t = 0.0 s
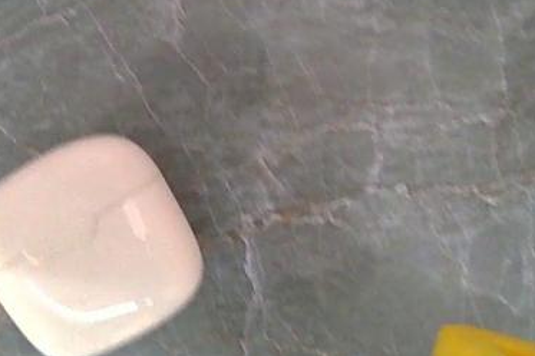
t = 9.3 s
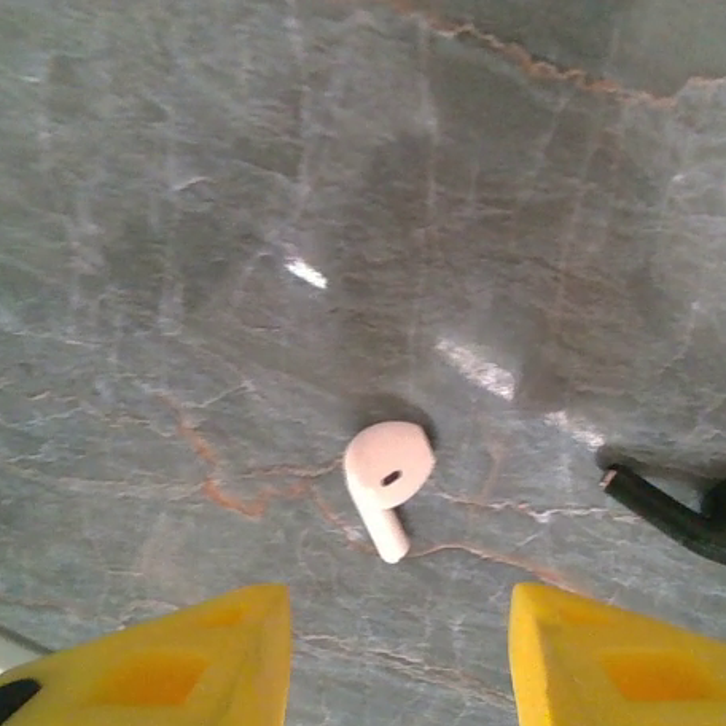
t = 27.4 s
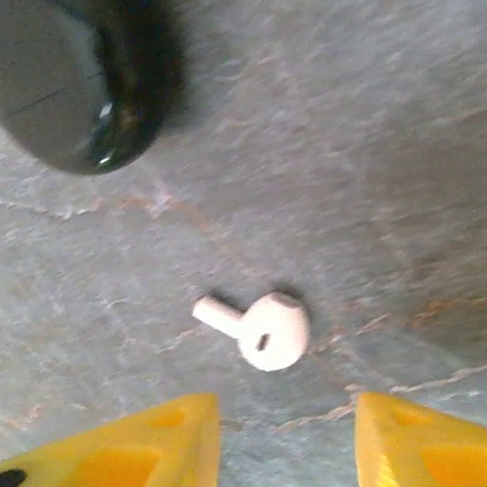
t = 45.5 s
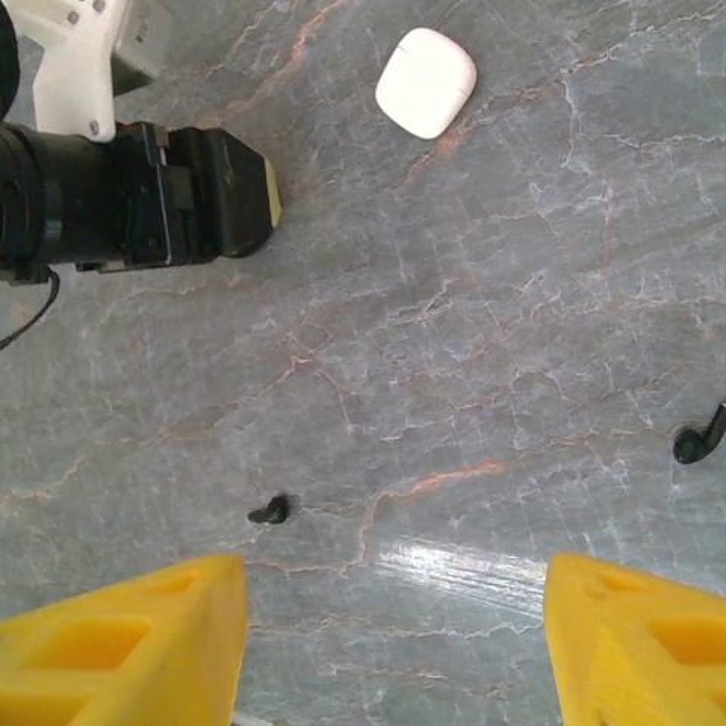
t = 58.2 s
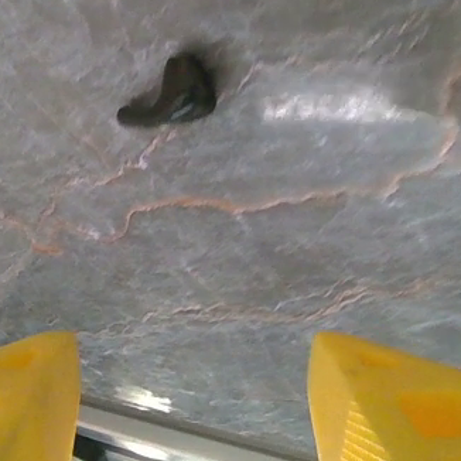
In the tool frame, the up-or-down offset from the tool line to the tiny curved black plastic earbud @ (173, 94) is 2.6cm up.
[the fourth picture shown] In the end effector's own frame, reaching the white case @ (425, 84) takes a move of 1.5cm to the right, 6.7cm up and 24.7cm forward.
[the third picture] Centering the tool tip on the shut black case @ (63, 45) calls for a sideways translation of 3.9cm to the left.
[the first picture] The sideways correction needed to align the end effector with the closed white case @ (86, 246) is 2.6cm to the left.
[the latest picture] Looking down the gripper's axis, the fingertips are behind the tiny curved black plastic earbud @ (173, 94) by 5.7cm.
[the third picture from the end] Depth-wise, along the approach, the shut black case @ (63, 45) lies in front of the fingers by 2.2cm.
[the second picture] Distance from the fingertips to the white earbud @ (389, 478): 2.4cm.
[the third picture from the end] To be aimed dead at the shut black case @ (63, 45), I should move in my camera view up.
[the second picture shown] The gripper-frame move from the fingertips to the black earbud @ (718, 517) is 5.5cm to the right, 0.4cm up and 1.7cm forward.
